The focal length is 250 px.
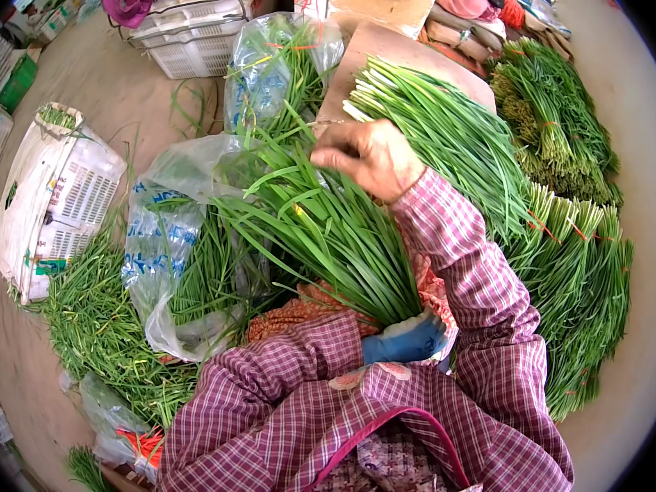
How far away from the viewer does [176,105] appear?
2.470 ft

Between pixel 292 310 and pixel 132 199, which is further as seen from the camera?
pixel 132 199

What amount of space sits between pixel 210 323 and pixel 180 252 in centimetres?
22.1

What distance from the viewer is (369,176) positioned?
22.7cm

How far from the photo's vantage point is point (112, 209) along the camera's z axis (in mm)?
688

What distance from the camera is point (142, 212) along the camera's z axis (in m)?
0.547

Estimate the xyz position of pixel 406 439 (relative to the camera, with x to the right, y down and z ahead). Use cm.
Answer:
(7.9, 18.8, 18.3)

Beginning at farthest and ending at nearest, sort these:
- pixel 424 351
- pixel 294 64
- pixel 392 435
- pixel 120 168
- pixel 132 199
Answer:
pixel 120 168, pixel 132 199, pixel 294 64, pixel 424 351, pixel 392 435

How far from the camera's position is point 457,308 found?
28.8cm

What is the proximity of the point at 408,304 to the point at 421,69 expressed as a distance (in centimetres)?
52.5

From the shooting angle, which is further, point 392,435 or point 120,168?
point 120,168

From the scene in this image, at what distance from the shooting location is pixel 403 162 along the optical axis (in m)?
0.216

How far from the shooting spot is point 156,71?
2.497ft

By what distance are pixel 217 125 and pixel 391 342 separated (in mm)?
860

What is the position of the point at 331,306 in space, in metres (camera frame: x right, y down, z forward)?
(0.007, 0.096, 0.397)

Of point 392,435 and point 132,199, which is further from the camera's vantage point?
point 132,199

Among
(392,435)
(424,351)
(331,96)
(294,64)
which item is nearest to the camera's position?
(392,435)

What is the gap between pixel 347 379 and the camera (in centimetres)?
28.5

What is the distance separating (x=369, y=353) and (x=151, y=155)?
94.8cm

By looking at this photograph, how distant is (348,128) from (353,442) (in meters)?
0.285

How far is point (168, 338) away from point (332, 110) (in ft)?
2.126

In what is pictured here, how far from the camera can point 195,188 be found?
0.467 meters

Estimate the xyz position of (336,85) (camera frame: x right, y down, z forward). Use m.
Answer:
(0.020, -0.310, 0.415)
